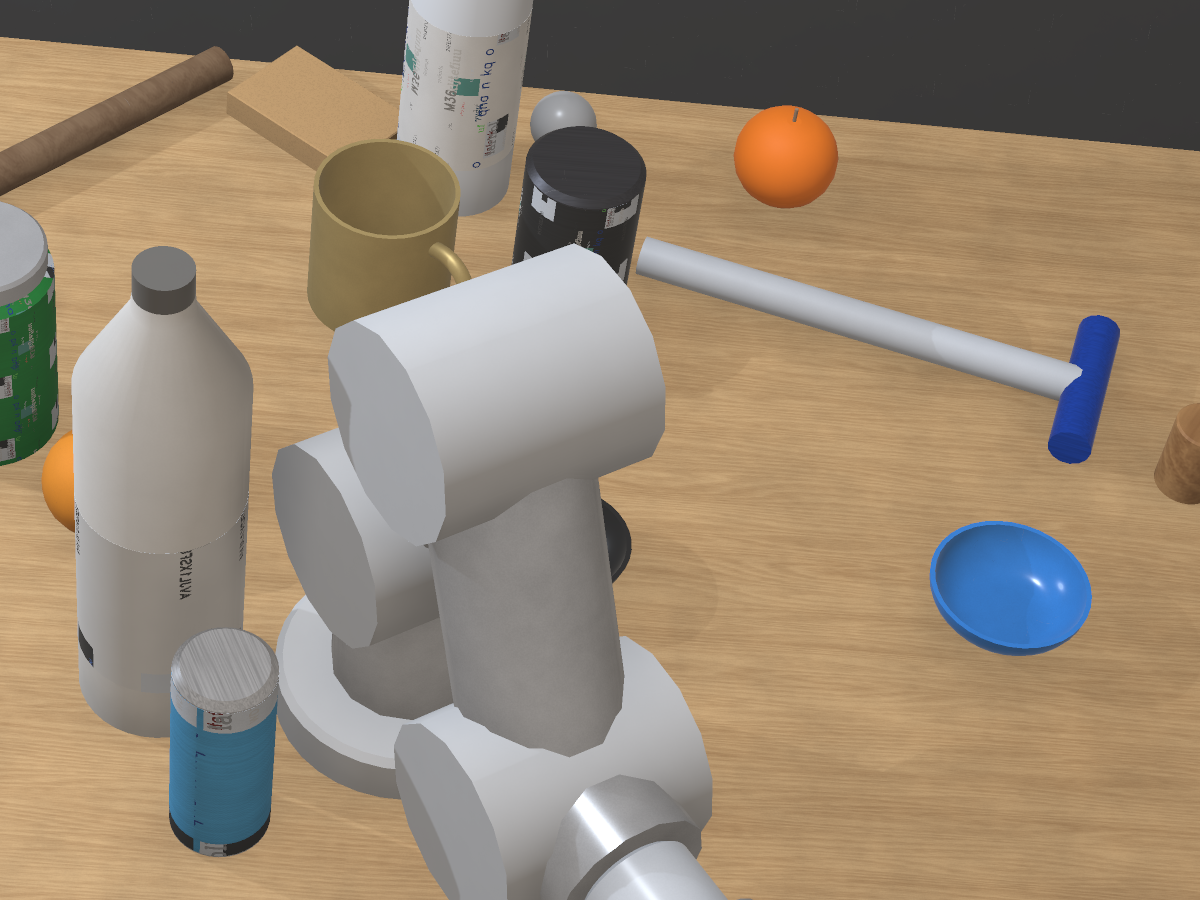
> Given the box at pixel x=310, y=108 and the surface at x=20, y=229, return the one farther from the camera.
the box at pixel x=310, y=108
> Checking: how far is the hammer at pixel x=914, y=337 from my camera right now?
roughly 175 centimeters
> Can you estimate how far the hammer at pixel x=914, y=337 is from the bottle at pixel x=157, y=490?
roughly 58 centimeters
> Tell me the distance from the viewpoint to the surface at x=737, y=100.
roughly 218 centimeters
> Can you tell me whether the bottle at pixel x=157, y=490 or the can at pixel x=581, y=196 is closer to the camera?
the bottle
